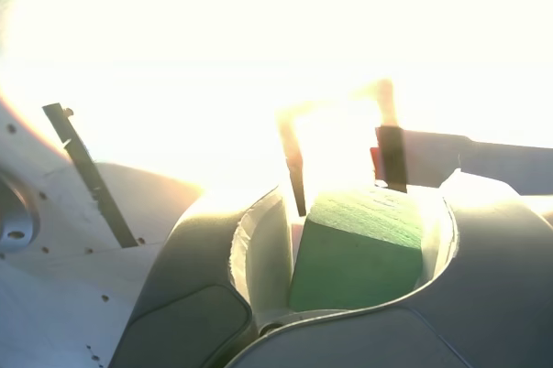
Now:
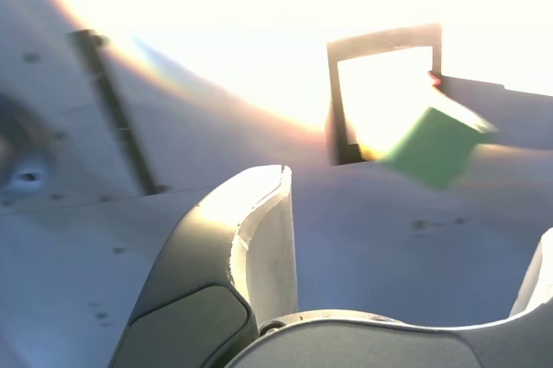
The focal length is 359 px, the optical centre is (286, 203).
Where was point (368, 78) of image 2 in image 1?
[323, 134]
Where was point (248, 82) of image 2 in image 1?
[207, 143]
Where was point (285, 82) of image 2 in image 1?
[242, 142]
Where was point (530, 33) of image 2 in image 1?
[485, 84]
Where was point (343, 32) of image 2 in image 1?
[292, 93]
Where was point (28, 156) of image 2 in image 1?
[14, 216]
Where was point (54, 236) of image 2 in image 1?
[46, 285]
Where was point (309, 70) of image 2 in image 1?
[264, 130]
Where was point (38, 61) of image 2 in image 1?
[17, 131]
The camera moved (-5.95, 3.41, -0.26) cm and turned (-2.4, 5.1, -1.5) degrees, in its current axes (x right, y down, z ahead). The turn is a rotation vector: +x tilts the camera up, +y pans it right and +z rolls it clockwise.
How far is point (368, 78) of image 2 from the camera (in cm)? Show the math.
Match in image 1: (323, 134)
Lens distortion: small
Corrected for the turn = (323, 134) rotated by (2.4, -5.1, 1.5) degrees = (293, 119)
Shift in x = 293 - 368 = -75 px
Pixels from centre = 293 - 286 = 7 px
Depth = (focal length × move right - pixels from centre × move ahead) / shift = (359 × (-5.95) - 7 × (-0.26)) / (-75) = (-2136.05 - (-1.82)) / (-75) = -2134.23 / (-75) = 28.5 cm
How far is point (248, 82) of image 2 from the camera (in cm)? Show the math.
Match in image 1: (207, 143)
Lens distortion: small
Corrected for the turn = (207, 143) rotated by (2.4, -5.1, 1.5) degrees = (174, 123)
Shift in x = 174 - 248 = -74 px
Pixels from centre = 174 - 286 = -112 px
Depth = (focal length × move right - pixels from centre × move ahead) / shift = (359 × (-5.95) - (-112) × (-0.26)) / (-74) = (-2136.05 - 29.12) / (-74) = -2165.17 / (-74) = 29.3 cm
